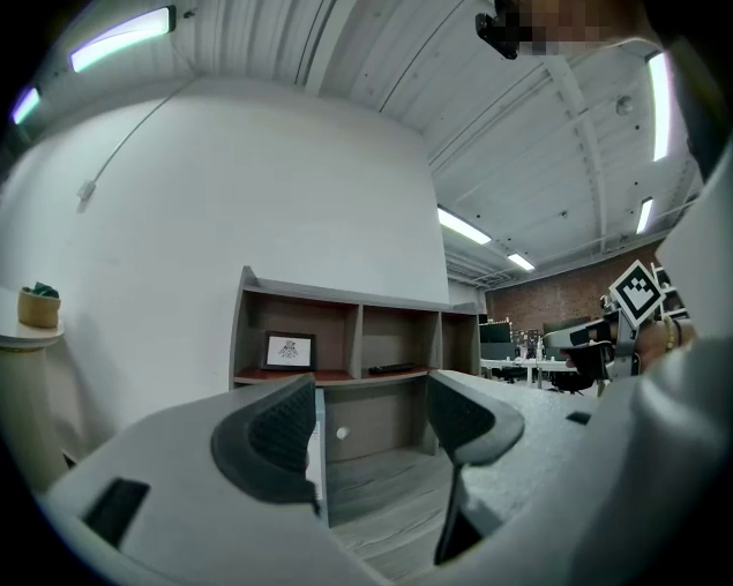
- farther of pixel (351, 218) and pixel (251, 372): Pixel (351, 218)
- camera depth of pixel (513, 314): 154.0 inches
- depth at pixel (432, 323): 23.9 inches
- pixel (483, 200) z-depth: 74.2 inches
- range to pixel (436, 313): 23.4 inches
- viewer distance to pixel (327, 336): 21.5 inches
